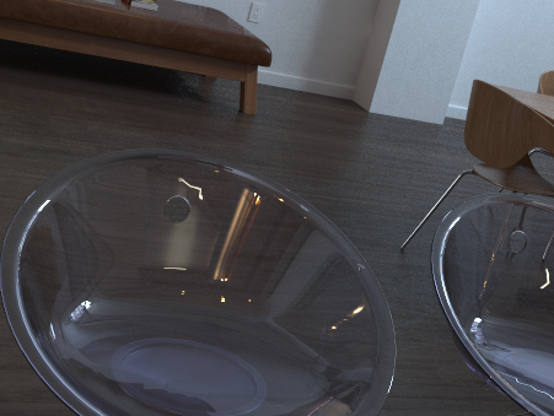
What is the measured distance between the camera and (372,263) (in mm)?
4493

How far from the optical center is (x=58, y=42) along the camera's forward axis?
5.95 metres

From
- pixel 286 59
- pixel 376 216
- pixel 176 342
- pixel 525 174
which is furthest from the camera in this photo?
pixel 286 59

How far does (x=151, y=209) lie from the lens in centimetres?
159

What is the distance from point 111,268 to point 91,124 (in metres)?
3.92

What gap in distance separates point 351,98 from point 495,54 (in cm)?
119

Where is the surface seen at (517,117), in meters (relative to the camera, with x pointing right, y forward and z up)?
(0.95, 4.22, 0.36)

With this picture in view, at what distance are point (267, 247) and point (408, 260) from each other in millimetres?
3059

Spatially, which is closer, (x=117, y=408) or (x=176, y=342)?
(x=117, y=408)

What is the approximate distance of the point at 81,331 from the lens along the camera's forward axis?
1.49 metres

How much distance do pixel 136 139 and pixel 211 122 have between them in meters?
0.77

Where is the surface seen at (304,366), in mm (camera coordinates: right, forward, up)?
(39, 1546, -220)

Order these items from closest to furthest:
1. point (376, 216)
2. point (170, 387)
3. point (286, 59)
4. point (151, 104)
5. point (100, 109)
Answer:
point (170, 387) → point (376, 216) → point (100, 109) → point (151, 104) → point (286, 59)

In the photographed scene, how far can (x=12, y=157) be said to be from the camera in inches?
183

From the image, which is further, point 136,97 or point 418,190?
point 136,97

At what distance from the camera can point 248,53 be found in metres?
6.28

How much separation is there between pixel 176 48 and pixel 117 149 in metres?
1.19

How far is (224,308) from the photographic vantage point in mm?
1631

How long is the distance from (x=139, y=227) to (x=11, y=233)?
24 centimetres

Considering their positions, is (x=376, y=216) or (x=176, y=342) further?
(x=376, y=216)

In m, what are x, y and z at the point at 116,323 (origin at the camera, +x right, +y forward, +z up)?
(-0.22, 1.54, -0.16)

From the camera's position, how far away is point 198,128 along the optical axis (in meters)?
5.84

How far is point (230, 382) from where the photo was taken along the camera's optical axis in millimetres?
1488
